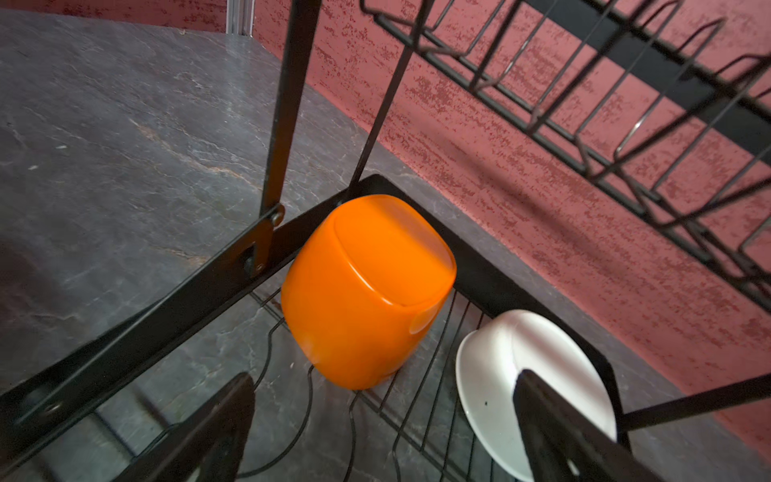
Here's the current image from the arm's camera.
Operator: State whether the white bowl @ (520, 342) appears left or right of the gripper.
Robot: right
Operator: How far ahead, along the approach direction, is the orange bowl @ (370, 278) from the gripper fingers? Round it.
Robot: 6 centimetres
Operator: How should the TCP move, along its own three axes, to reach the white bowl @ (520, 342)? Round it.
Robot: 10 centimetres to the right, 7 centimetres down, 9 centimetres forward
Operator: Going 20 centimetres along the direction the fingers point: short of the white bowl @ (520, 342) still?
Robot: nope
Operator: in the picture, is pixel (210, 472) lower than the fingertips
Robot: yep
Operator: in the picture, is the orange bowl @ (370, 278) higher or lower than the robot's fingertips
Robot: higher
